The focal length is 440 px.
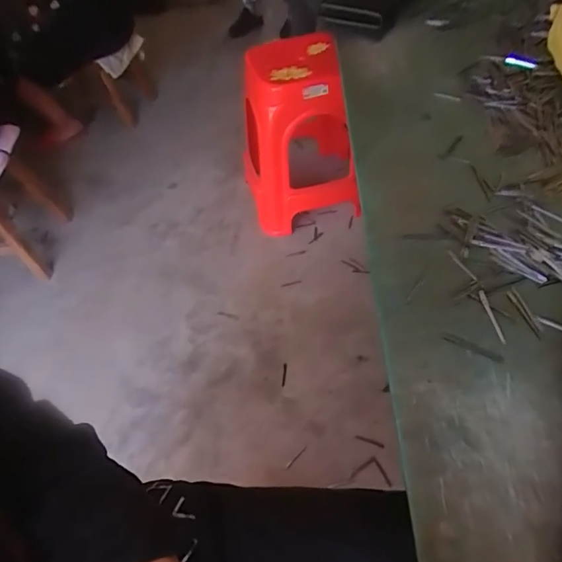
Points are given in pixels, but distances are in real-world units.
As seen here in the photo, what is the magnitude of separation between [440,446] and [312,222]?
3.755 ft

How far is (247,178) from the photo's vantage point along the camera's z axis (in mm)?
1677

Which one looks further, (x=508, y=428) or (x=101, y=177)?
(x=101, y=177)

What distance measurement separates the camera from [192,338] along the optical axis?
4.126 ft

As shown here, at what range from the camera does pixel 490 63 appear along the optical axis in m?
0.853

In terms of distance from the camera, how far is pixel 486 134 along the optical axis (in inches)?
27.98

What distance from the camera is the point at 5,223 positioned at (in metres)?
1.410

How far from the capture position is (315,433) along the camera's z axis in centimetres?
105.5

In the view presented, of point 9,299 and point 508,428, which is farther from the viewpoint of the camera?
point 9,299

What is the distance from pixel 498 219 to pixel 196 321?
35.48 inches

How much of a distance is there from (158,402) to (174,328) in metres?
0.221

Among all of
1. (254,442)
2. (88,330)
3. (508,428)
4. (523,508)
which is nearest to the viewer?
(523,508)

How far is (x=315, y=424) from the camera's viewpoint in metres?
1.065

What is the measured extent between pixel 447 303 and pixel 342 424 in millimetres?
609

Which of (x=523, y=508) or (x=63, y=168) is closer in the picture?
(x=523, y=508)

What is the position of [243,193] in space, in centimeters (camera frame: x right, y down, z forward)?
(-13.7, -32.2, 163.2)

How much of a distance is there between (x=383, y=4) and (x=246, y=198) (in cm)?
84.0

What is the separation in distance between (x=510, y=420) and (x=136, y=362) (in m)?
0.993

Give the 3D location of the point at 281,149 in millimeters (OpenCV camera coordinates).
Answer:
(3, -396, 1343)

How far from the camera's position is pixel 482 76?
83.7 centimetres

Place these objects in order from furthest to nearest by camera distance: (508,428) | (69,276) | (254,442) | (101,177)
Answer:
(101,177) → (69,276) → (254,442) → (508,428)

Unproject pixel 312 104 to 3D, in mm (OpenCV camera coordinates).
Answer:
(85, -476, 1202)

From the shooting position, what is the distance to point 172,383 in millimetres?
1167
